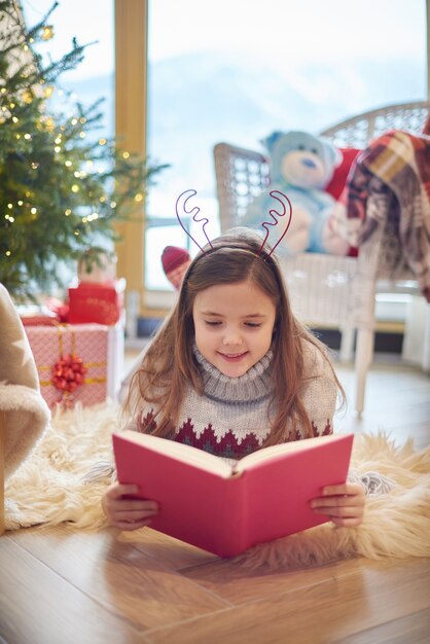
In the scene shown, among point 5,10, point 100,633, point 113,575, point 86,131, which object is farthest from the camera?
point 86,131

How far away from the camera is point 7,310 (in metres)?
1.18

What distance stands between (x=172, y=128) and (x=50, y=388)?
1627 millimetres

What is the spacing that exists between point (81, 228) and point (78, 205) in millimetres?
71

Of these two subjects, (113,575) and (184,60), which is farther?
(184,60)

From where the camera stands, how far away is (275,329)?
52.3 inches

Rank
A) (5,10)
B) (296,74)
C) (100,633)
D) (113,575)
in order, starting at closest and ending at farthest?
(100,633)
(113,575)
(5,10)
(296,74)

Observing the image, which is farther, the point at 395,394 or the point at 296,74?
the point at 296,74

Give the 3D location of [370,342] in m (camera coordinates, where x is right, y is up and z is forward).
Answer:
(0.41, -0.05, 2.13)

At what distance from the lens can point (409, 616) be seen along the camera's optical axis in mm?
998

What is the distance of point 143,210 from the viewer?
119 inches

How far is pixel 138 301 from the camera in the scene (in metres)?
3.20

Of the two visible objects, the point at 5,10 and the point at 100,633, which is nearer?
the point at 100,633

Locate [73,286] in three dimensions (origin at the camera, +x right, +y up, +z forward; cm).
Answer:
(-36, 9, 209)

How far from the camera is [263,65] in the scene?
3178 millimetres

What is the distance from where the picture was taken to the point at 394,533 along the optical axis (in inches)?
48.1

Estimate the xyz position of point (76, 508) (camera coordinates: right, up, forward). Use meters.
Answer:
(-0.22, -0.30, 1.29)

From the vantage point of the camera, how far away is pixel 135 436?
1090 mm

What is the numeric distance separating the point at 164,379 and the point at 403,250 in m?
0.92

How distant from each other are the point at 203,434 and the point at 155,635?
435 millimetres

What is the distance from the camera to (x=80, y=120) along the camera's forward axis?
209 centimetres

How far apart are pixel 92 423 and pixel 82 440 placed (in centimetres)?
12

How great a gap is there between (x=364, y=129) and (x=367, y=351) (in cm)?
92
